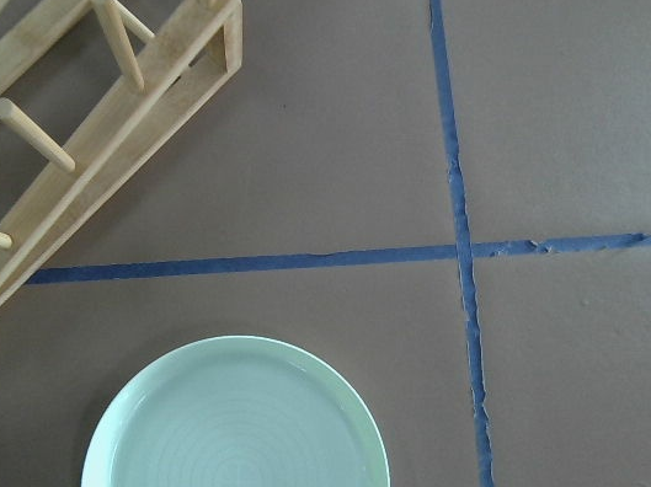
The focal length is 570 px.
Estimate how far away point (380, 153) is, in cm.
39.4
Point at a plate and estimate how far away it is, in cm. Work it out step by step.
Pixel: (236, 455)
Edge pixels: (87, 451), (384, 451)
Size in pixels = 384 - 87 = 297 px
Physical size ≈ 18.4 cm
Distance = focal length * physical size / size in pixels = 570 * 18.4 / 297 = 35.3 cm
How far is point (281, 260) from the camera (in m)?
0.383
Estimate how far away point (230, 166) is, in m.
0.387
